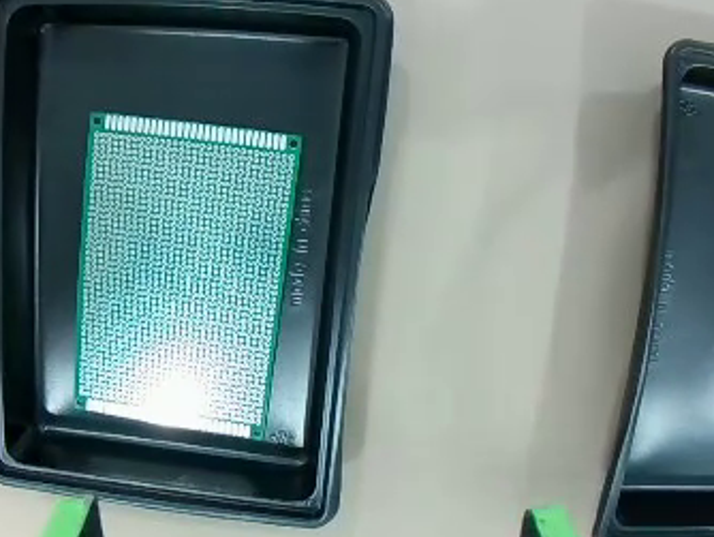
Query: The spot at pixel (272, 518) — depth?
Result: 0.274 m
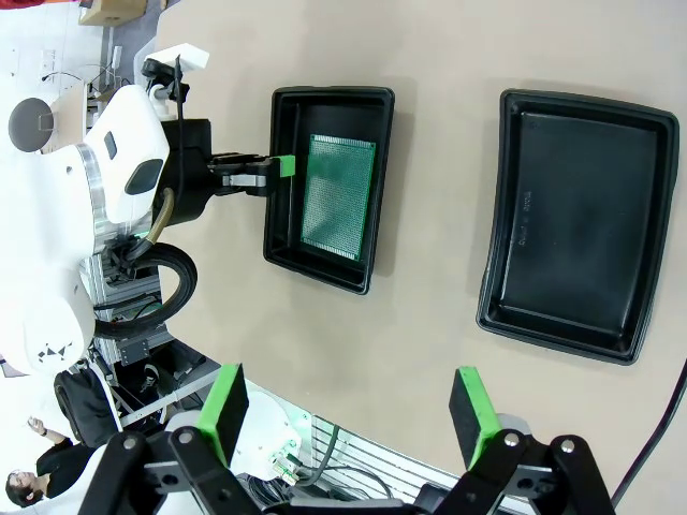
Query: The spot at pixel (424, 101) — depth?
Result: 0.314 m
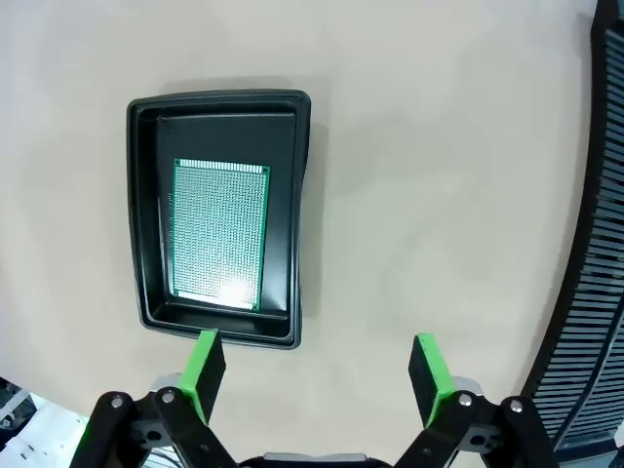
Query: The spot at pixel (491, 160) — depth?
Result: 0.234 m
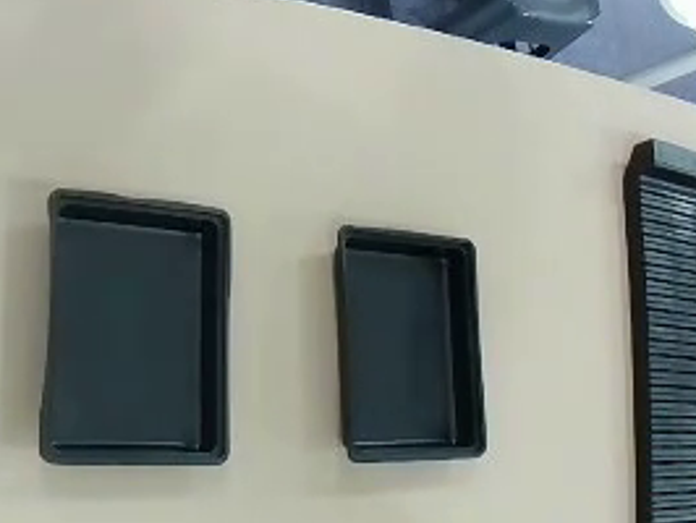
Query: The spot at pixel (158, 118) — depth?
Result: 0.721 m
